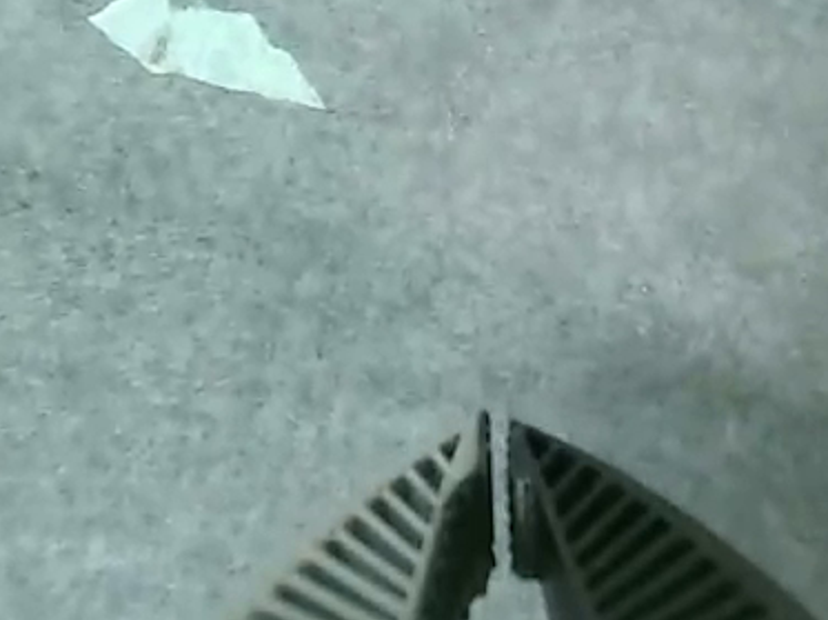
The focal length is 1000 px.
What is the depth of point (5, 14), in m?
0.163
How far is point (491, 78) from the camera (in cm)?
16.5
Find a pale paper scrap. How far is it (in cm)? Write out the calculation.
Pixel: (203, 41)
Edges: (109, 2), (320, 97)
Apparent size = √((320 − 109)² + (97 − 2)²) = 231 px
Real size ≈ 3.7 cm
Distance from the camera = focal length × real size / apparent size = 1000 × 3.7 / 231 = 16.0 cm
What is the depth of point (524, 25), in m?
0.167
